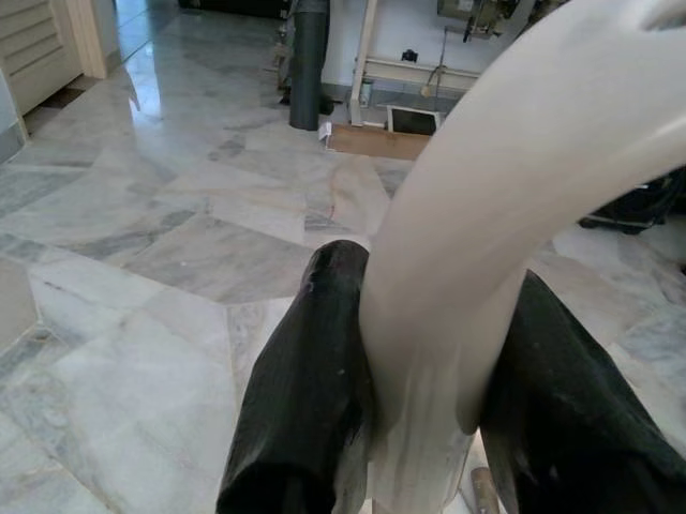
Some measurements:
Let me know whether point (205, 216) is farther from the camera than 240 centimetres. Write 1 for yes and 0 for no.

0

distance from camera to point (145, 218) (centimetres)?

~127.4 centimetres

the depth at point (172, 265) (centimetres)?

~113.9 centimetres

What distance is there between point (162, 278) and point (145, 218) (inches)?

~10.9 inches

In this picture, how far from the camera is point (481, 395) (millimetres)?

~67 millimetres

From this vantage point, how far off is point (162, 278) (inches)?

~43.0 inches

